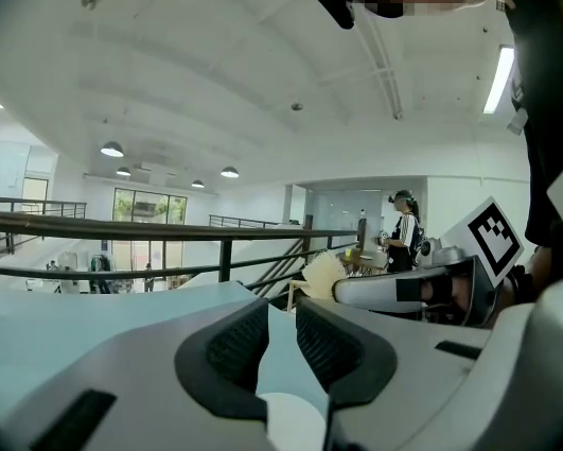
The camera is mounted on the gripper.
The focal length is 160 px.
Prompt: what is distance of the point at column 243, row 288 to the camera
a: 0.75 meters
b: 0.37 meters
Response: a

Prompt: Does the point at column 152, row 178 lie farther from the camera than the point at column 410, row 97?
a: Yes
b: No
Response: a

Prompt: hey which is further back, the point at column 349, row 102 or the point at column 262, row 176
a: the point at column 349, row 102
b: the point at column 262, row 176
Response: b

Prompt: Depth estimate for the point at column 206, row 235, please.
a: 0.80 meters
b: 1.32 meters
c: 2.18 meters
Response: a

